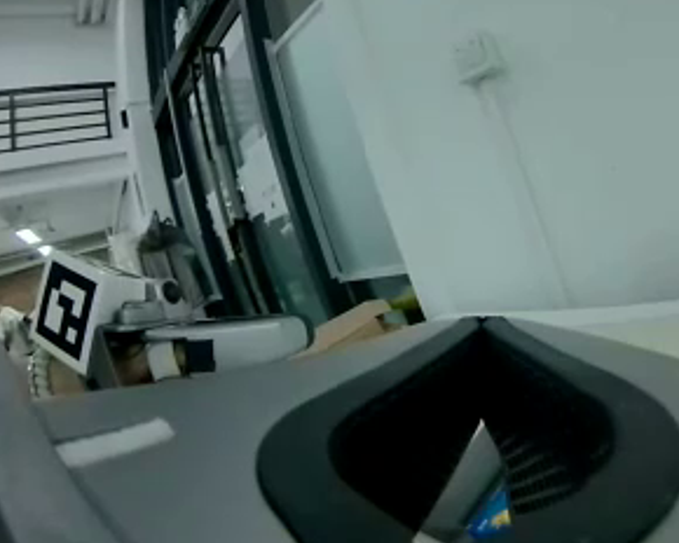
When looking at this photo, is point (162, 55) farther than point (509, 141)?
Yes

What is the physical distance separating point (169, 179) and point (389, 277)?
3.196 m

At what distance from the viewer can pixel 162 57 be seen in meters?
3.178

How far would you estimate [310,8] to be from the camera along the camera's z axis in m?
1.403

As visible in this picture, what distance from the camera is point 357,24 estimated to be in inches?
29.10

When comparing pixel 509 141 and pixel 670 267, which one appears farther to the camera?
pixel 509 141

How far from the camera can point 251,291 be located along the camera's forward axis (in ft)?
8.690

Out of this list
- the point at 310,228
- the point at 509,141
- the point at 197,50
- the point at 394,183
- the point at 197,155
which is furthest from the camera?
the point at 197,155

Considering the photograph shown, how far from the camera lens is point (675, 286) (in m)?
0.430

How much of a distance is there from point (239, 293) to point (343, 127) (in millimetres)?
1847

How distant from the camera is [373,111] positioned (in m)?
0.789

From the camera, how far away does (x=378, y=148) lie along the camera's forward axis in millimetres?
820

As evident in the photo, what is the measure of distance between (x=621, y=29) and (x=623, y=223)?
1.097ft

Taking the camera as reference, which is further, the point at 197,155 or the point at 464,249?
the point at 197,155

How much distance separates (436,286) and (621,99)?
0.584 metres

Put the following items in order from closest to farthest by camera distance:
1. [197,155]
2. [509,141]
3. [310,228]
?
[509,141] → [310,228] → [197,155]

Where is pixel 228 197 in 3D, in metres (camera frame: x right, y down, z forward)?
(-0.765, -0.463, 2.493)

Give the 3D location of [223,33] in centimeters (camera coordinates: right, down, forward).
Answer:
(-89.6, -148.8, 212.3)

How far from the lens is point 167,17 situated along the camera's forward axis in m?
3.022

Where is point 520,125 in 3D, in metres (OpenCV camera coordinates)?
(0.316, -0.254, 0.536)

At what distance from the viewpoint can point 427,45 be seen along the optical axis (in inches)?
24.46

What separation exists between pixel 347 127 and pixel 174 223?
9.571ft

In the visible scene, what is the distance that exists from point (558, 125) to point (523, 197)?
15.8 centimetres
